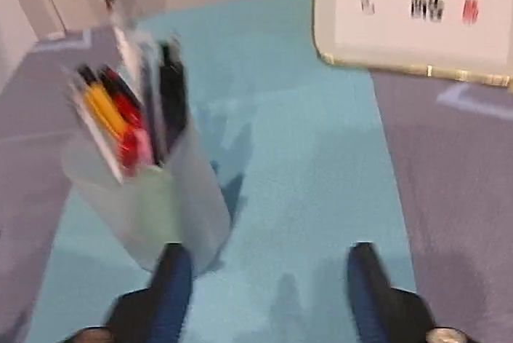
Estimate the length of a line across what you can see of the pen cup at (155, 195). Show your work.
Physical span: about 6.9 cm
Endpoints: (102, 219), (212, 171)
Span in pixels = sqrt((212 - 102)^2 + (219 - 171)^2) = 120 px
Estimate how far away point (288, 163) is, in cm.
32.0
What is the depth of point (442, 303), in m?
0.227
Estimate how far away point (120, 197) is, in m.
0.218
